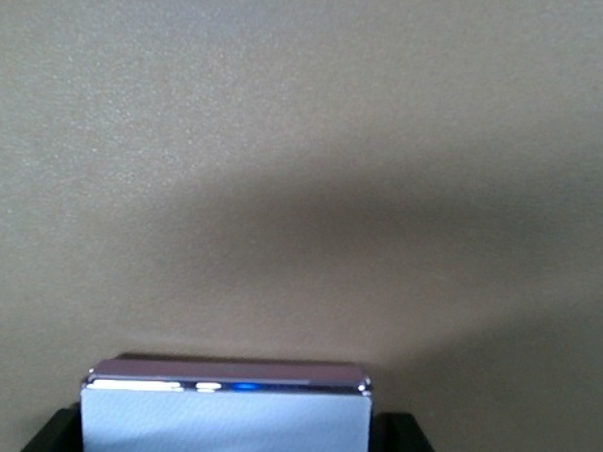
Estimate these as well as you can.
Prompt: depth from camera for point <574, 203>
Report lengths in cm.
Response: ~13.4cm.

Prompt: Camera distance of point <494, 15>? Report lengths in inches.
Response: ~5.1in.

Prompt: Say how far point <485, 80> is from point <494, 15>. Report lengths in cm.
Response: ~1.6cm.

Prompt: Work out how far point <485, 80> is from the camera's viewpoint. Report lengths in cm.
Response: ~13.1cm.

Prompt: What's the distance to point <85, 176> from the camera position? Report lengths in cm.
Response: ~13.4cm.

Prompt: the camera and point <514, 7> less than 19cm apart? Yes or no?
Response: Yes.

